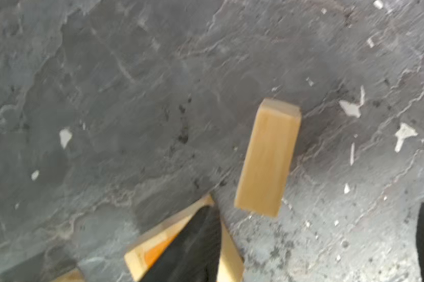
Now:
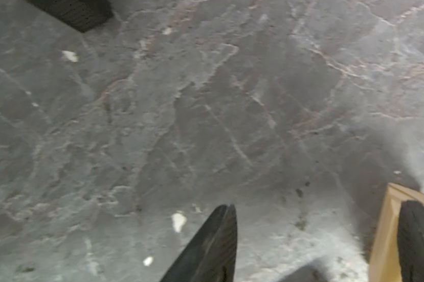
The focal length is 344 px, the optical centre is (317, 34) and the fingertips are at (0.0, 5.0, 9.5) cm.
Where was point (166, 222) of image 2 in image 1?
[53, 139]
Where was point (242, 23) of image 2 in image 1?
out of view
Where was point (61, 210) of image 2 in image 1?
out of view
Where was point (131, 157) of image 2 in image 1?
[19, 79]
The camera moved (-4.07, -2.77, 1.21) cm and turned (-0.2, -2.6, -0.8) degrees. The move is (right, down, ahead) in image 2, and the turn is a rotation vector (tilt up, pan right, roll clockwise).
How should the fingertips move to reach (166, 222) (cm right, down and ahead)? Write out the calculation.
Match in image 1: (53, 139)
Lens distortion: small
Corrected for the turn = (53, 139) rotated by (0.2, 2.6, 0.8) degrees = (76, 131)
Parallax in y = 131 - 222 = -91 px
Pixels from centre = 131 - 34 = 97 px
Depth = (focal length · move down - pixels from centre · move ahead) / parallax = (344 · (-2.77) - 97 · 1.21) / (-91) = (-952.88 - 117.37) / (-91) = -1070.25 / (-91) = 11.8 cm
Right of the camera ≈ -5.2 cm
Down from the camera ≈ 6.1 cm
From the fingertips = (right, down, depth) - fingertips = (-5.2, 6.1, 11.8) - (0.0, 5.0, 9.5) = (-5.2, 1.1, 2.3) cm
Is that point where the fingertips would close? no
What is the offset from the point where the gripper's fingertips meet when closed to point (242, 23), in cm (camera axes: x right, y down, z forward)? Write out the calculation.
Match in image 1: out of view, so can't triangulate
Estimated depth ≈ 12.8 cm
Right of the camera = (x - centre x) · depth / focal length = (242 - 317) · 12.8 / 344 = -2.8 cm
Down from the camera = (y - centre y) · depth / focal length = (23 - 34) · 12.8 / 344 = -0.4 cm
From the fingertips = (right, down, depth) - fingertips = (-2.8, -0.4, 12.8) - (0.0, 5.0, 9.5) = (-2.8, -5.4, 3.3) cm
Is that point where the fingertips would close? no
